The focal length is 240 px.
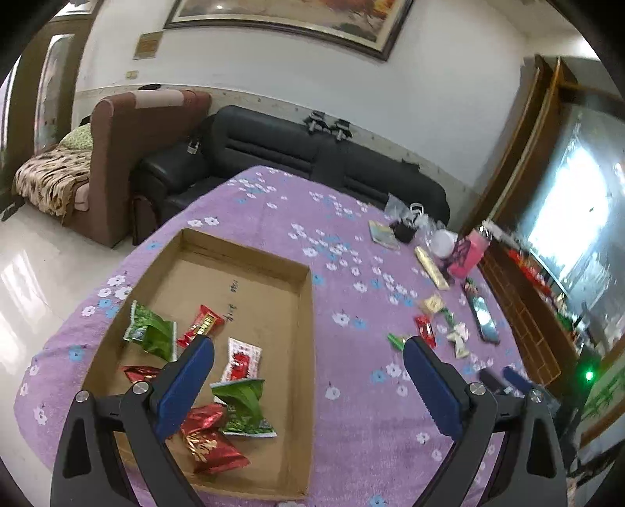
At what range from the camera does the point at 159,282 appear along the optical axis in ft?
0.86

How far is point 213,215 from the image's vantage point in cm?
41.4

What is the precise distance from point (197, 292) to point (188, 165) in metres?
1.21

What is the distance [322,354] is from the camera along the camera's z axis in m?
0.28

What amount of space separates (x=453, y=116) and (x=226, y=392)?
203.3cm

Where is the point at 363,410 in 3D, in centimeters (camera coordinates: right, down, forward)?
(6.2, 16.3, 23.8)

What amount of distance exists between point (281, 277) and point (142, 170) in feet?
3.86

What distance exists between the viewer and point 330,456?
0.604 ft

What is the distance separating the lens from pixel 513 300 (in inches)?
34.94

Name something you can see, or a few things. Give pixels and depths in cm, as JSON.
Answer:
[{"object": "red bar", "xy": [200, 325], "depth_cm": 22.7}, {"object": "shallow cardboard box", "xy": [304, 351], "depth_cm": 25.5}, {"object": "black sofa", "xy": [313, 156], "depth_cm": 138.9}, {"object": "brown armchair", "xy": [137, 148], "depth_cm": 91.2}, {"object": "green packet", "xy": [243, 405], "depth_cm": 17.2}]

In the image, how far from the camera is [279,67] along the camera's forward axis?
1.24 meters

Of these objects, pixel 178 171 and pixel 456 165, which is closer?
pixel 178 171

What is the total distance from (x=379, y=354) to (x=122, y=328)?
1.058 feet

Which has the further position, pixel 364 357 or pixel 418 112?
pixel 418 112

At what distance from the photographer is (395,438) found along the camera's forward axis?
0.21 m

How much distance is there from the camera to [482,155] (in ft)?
4.61

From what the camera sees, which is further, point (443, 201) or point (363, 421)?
point (443, 201)

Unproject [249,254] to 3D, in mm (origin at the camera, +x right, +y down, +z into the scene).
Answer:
(-85, -21, 334)
